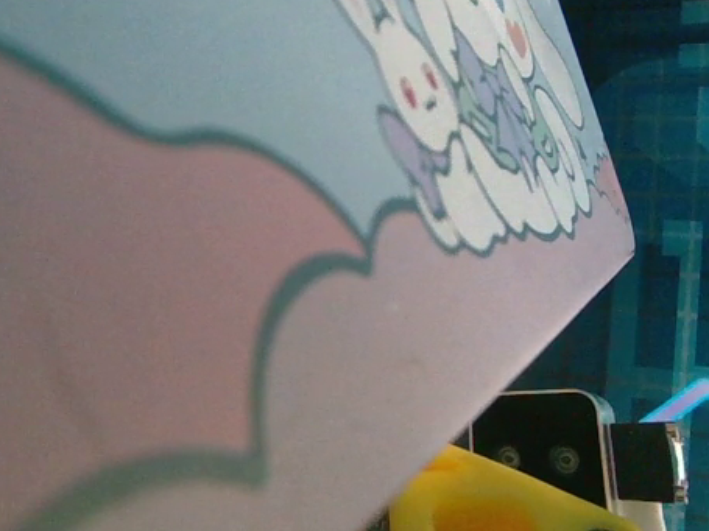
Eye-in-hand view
How far is the point at (x=701, y=503) from me, looking through this camera? Report lengths in inches.

~22.0 in

Is the separation between the point at (x=672, y=284) and the camera under 9 in? True or false?

false

What is the depth separation between the point at (x=586, y=425) and the point at (x=639, y=290), the farther of the two? Report lengths in inches.

~15.5 in

What is the distance between the camera and the point at (x=620, y=167)? Report lengths in inches.

~23.3 in

